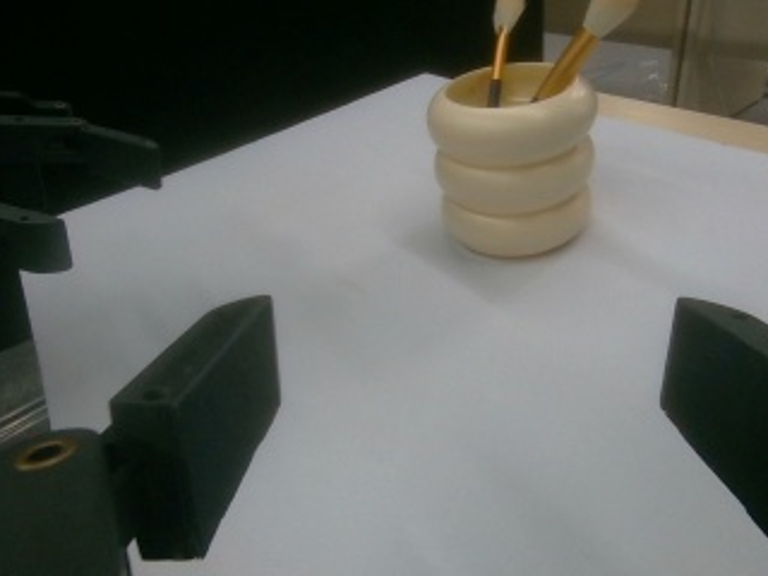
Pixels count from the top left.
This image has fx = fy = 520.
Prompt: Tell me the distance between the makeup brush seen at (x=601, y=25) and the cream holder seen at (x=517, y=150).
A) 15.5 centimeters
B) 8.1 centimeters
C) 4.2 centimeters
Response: B

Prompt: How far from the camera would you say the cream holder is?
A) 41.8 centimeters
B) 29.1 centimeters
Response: B

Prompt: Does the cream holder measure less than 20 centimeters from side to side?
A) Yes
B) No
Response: A

